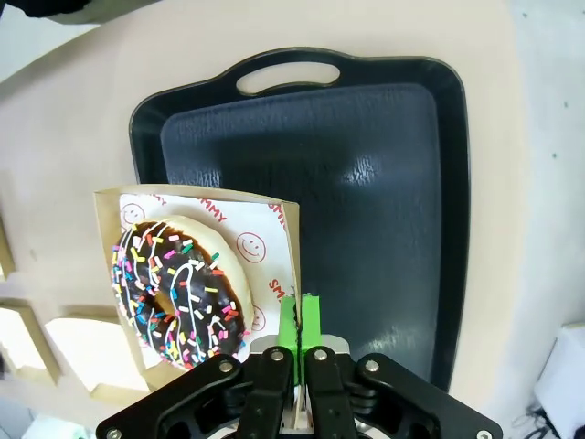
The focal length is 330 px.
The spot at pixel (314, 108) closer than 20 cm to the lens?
no
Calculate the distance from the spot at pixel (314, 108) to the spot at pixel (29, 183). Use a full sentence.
As the crow flies, the spot at pixel (314, 108) to the spot at pixel (29, 183) is 35.0 cm.
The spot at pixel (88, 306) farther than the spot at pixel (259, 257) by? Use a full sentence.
Depth-wise, the spot at pixel (88, 306) exceeds the spot at pixel (259, 257) by 21.1 cm.
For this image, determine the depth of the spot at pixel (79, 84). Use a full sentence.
The distance from the camera to the spot at pixel (79, 84) is 27.7 cm.
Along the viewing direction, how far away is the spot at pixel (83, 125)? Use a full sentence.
The camera is separated from the spot at pixel (83, 125) by 29.1 cm.
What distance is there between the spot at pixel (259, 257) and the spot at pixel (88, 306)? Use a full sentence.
The distance of the spot at pixel (259, 257) from the spot at pixel (88, 306) is about 33.7 cm.
